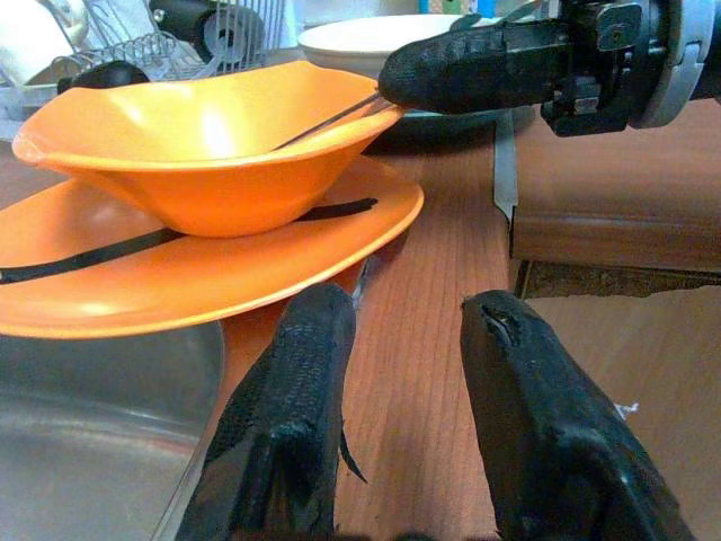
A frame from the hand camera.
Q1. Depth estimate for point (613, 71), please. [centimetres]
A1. 16.0

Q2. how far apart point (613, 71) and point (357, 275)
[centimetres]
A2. 12.2

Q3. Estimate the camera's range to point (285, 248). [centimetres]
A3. 20.7

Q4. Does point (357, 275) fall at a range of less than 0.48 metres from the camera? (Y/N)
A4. Y.

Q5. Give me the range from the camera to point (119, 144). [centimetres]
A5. 24.4

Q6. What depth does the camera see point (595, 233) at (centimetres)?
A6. 25.2

